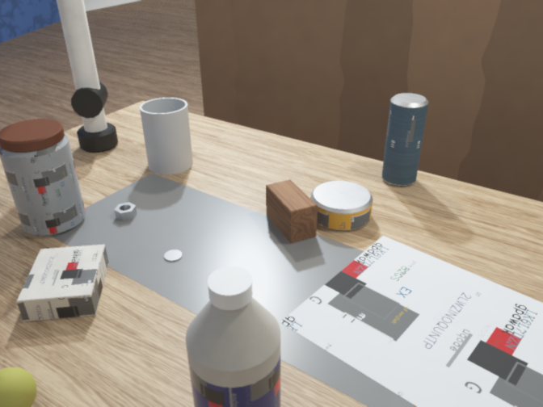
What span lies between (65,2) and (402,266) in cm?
63.7

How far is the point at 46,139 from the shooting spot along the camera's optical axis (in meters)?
0.61

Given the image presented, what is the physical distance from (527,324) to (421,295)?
0.11 m

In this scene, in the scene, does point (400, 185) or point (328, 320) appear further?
point (400, 185)

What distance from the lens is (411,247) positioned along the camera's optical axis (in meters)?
0.64

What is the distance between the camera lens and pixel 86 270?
1.825 ft

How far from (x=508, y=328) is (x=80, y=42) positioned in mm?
733

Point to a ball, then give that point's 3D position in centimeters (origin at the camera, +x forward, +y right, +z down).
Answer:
(10, 388), at (41.0, -21.5, 15.3)

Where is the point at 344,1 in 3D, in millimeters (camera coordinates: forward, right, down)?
(988, 144, -398)

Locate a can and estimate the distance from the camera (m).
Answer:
(404, 139), 0.732 m

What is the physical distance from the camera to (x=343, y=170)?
2.705 feet

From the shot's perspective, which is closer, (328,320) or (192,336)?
(192,336)

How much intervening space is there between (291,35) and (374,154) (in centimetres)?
31.5

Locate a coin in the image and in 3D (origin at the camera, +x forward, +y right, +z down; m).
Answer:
[173, 255], at (0.625, -0.123, 0.065)

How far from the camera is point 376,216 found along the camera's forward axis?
0.70 m

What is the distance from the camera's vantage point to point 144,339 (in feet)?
1.67

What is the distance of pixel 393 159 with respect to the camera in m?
0.76

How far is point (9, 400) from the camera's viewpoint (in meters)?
0.41

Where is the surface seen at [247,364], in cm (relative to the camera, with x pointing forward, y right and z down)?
(33.4, -1.6, 10.8)

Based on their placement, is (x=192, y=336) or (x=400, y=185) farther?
(x=400, y=185)

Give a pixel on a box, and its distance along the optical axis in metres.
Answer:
(64, 283), 0.538 metres
